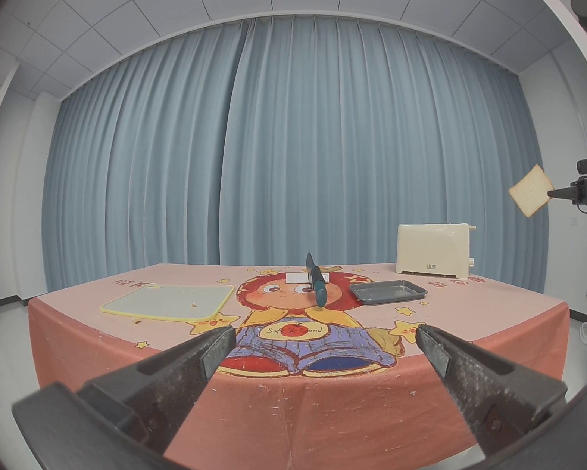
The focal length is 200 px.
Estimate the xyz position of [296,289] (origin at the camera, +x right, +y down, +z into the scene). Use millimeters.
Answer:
(6, 131, 463)

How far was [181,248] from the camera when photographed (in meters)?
1.292

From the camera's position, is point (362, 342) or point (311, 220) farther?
point (311, 220)

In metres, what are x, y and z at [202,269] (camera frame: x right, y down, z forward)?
(-0.346, 0.128, 0.705)

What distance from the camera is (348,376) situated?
0.544 feet

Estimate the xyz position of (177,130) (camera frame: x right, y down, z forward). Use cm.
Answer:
(-91.7, -79.3, 128.4)

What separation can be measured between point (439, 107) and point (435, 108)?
3.3 centimetres

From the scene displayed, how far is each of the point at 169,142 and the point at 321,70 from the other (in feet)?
4.193

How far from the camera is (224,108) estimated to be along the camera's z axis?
4.068 ft

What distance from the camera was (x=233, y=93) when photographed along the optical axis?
3.991ft

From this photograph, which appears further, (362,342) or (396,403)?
(362,342)

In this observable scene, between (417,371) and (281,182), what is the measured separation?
47.02 inches

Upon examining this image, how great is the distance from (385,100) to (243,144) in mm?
1094

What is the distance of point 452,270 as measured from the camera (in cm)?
44.2

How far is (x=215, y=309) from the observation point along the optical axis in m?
0.342

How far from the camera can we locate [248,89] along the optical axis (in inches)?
48.96

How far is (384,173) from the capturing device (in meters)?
1.188

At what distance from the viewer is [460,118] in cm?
106.9

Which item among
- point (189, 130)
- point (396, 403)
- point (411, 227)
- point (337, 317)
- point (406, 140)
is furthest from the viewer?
point (189, 130)

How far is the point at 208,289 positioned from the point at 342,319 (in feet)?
1.096

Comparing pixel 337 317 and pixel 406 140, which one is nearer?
pixel 337 317

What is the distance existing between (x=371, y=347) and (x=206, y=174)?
136.7 cm

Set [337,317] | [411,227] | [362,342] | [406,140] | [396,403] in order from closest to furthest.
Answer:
[396,403] < [362,342] < [337,317] < [411,227] < [406,140]
